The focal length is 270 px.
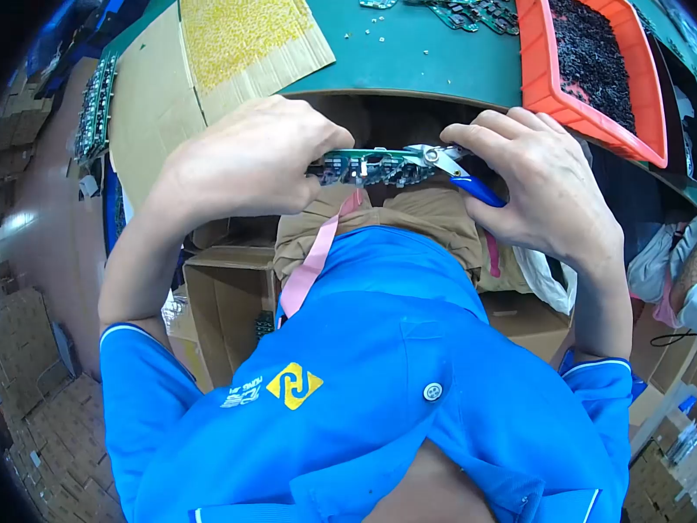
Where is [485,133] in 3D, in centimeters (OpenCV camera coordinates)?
(8.8, -8.7, 14.6)

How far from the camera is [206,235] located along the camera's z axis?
2.596 feet

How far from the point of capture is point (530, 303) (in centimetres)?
80.0

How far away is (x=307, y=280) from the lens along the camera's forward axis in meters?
0.334

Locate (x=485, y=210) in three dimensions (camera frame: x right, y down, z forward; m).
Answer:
(0.100, -0.039, 0.178)

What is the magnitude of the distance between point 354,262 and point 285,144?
21.2cm

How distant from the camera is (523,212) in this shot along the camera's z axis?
0.145 m

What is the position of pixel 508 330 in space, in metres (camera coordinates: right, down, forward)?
(0.513, 0.219, 0.734)

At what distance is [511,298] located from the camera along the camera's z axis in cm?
82.8

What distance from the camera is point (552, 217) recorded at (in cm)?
12.9

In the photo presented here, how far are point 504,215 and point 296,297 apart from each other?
0.248m

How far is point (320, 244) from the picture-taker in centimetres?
37.8

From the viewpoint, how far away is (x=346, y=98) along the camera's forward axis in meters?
0.461

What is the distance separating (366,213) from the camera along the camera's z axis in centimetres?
42.6
